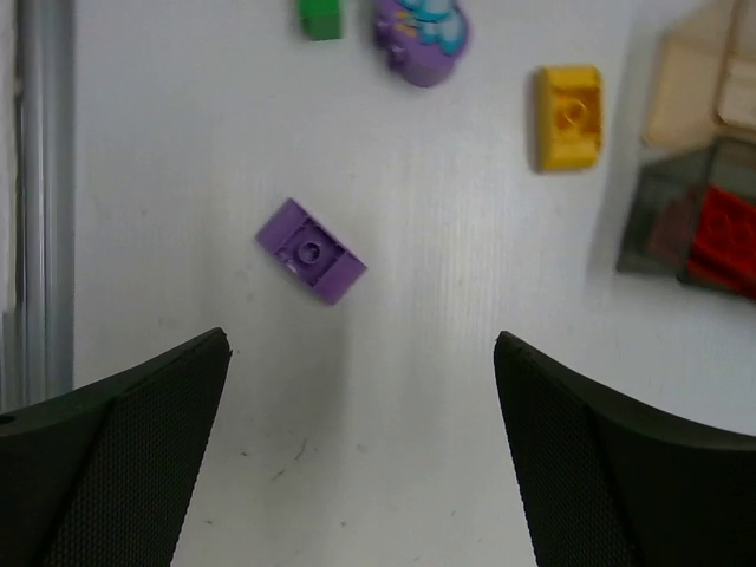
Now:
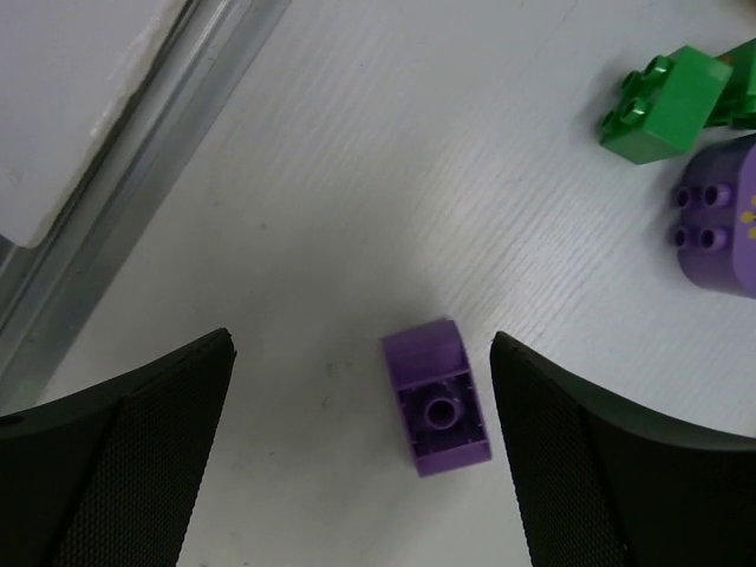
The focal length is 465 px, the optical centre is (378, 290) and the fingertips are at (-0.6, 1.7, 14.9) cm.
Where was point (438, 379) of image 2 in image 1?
[295, 230]
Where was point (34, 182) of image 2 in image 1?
out of view
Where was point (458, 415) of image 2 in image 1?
[321, 246]
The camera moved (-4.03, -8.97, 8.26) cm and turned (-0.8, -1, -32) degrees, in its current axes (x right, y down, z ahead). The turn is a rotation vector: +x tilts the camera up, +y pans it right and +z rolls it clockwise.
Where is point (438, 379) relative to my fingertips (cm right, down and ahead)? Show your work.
In image 1: (295, 230)
Lens distortion: small
With the camera's turn undone = (295, 230) rotated by (0.8, 1, 32) degrees = (349, 191)
Parallax in y = 191 - 379 = -188 px
Pixels from centre = 191 - 290 = -99 px
Depth = (focal length * move down - pixels from centre * move ahead) / parallax = (465 * (-8.97) - (-99) * 8.26) / (-188) = (-4171.05 - (-817.74)) / (-188) = -3353.31 / (-188) = 17.8 cm
Right of the camera = (x - centre x) * depth / focal length = (438 - 378) * 17.8 / 465 = 2.3 cm
Down from the camera = (y - centre y) * depth / focal length = (379 - 290) * 17.8 / 465 = 3.4 cm
From the fingertips = (right, down, depth) - fingertips = (2.3, 3.4, 17.8) - (-0.6, 1.7, 14.9) = (2.9, 1.7, 2.9) cm
Is that point where the fingertips would close? no
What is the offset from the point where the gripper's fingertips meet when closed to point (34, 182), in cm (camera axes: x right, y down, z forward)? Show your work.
In image 1: out of view, so can't triangulate
Depth ~ 18.5 cm
Right of the camera ~ -13.9 cm
Down from the camera ~ -4.4 cm
From the fingertips = (right, down, depth) - fingertips = (-13.9, -4.4, 18.5) - (-0.6, 1.7, 14.9) = (-13.3, -6.1, 3.6) cm
Is that point where the fingertips would close? no
